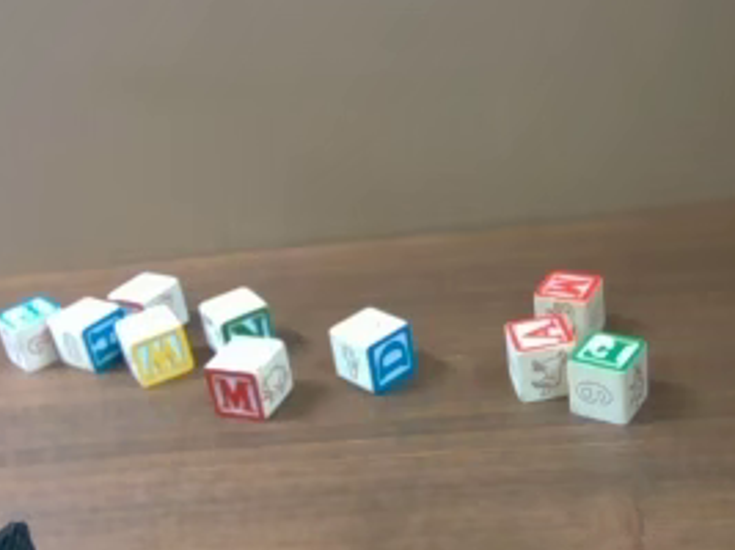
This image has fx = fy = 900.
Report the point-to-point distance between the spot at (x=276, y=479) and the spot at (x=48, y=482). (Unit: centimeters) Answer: As the crow flies, the spot at (x=276, y=479) to the spot at (x=48, y=482) is 11.2 cm.
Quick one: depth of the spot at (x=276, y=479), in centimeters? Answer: The spot at (x=276, y=479) sits 41.8 cm from the camera.
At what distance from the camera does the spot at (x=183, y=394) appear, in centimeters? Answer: The spot at (x=183, y=394) sits 49.6 cm from the camera.
